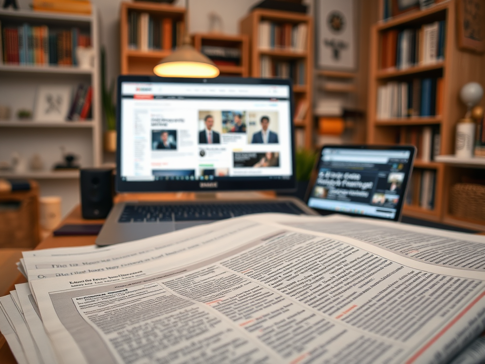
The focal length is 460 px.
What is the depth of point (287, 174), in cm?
104.2
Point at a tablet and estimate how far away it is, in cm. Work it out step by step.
Pixel: (361, 180)
Edge pixels: (307, 189), (409, 174)
Apparent span = √((409 - 307)² + (189 - 174)²) = 103 px
Physical span ≈ 21.6 cm
Distance = focal length × physical span / apparent span = 460 × 21.6 / 103 = 96.5 cm
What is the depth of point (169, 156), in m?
1.00
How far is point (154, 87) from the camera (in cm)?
100.5
